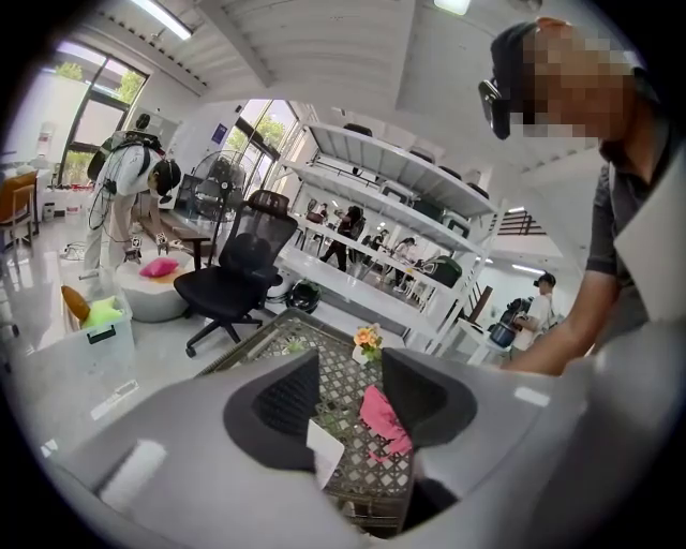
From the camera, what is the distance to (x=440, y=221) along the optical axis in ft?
4.29

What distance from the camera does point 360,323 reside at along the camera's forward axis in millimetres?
1895

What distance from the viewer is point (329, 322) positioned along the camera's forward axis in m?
1.61

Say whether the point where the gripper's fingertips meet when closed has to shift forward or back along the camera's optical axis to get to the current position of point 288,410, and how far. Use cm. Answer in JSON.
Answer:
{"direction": "back", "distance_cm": 4.9}

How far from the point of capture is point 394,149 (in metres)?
1.06

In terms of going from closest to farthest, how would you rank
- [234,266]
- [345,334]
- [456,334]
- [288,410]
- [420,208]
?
[288,410] → [345,334] → [234,266] → [420,208] → [456,334]

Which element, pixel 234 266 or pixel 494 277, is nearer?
pixel 234 266

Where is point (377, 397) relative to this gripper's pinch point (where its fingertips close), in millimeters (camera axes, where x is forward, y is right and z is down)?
(306, 89, 334)

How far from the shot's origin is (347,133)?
42.21 inches

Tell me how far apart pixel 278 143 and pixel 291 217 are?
5897mm

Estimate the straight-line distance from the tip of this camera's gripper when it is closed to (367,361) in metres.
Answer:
0.52

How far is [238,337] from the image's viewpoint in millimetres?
985

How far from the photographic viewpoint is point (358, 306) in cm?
204.4

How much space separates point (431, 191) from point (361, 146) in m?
0.84

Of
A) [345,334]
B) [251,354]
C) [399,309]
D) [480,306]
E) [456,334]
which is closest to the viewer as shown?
[251,354]

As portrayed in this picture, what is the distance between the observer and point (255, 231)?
110.6cm

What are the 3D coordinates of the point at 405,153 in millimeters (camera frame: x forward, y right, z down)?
(1061, 469, -937)

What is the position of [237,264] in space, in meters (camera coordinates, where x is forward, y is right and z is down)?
(1.088, -0.832, -0.058)

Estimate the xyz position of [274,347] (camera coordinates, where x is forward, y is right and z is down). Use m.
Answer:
(0.464, -0.230, 0.246)

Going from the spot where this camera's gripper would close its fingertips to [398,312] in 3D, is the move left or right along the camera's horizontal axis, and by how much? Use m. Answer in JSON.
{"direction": "right", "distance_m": 0.484}

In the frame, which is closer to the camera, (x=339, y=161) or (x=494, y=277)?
(x=339, y=161)

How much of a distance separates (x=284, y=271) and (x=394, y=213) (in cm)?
127.7

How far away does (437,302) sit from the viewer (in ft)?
5.66

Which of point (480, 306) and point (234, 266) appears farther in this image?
point (480, 306)

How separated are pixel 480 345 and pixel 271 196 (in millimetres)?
2392

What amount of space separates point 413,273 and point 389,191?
76.4cm

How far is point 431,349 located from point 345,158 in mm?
2210
